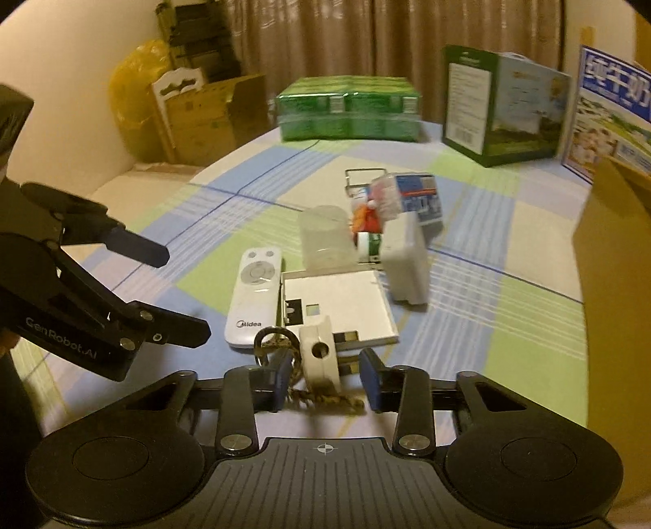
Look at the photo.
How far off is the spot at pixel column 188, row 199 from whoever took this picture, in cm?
42.7 cm

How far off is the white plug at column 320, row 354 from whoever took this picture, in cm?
17.8 cm

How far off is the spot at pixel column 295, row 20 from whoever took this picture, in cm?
119.2 cm

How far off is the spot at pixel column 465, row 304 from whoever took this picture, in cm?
25.1 cm

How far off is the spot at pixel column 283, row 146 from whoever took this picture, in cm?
53.6 cm

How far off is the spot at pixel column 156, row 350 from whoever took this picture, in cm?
23.4 cm

